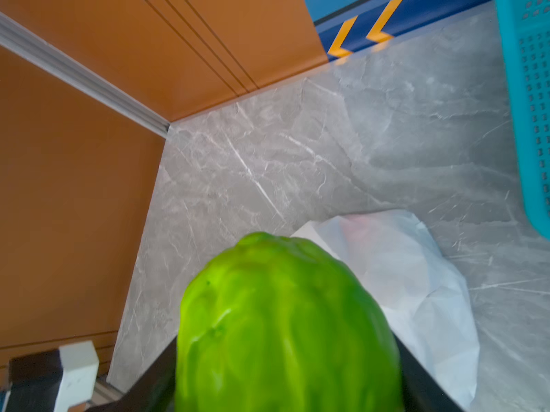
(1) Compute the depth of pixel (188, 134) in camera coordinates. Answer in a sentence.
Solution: The distance between the lens and pixel (188, 134) is 28.8 in.
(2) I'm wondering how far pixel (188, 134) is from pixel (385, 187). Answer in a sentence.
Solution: Between pixel (385, 187) and pixel (188, 134), the distance is 23.6 in.
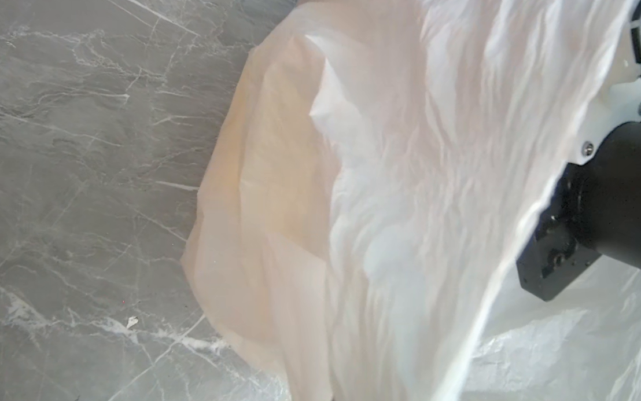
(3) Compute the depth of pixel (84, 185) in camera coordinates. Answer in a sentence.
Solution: The distance between the lens and pixel (84, 185) is 11.7 in.
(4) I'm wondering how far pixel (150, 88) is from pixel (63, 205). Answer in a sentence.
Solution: Between pixel (63, 205) and pixel (150, 88), the distance is 3.8 in.
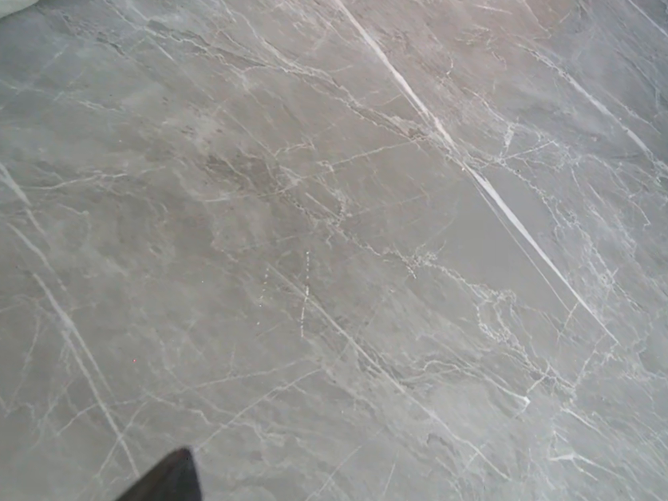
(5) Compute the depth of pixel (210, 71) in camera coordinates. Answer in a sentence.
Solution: The distance between the lens and pixel (210, 71) is 12.4 in.
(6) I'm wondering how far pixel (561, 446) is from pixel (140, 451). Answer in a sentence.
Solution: Between pixel (140, 451) and pixel (561, 446), the distance is 7.6 in.
